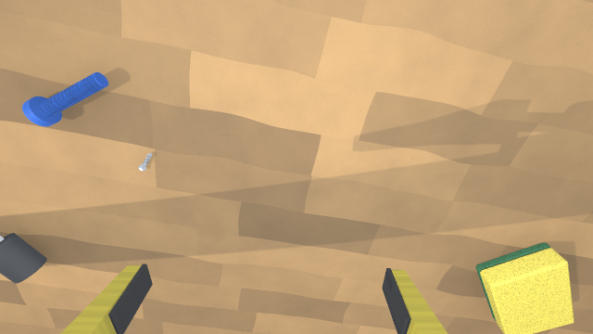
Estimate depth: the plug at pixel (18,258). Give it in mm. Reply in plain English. Looks like 232 millimetres.
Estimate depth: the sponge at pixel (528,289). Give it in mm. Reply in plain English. Looks like 242 millimetres.
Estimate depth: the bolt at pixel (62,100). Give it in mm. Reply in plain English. Looks like 171 millimetres.
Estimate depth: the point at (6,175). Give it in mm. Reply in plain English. Looks like 214 millimetres.
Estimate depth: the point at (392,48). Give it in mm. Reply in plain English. Looks like 170 millimetres.
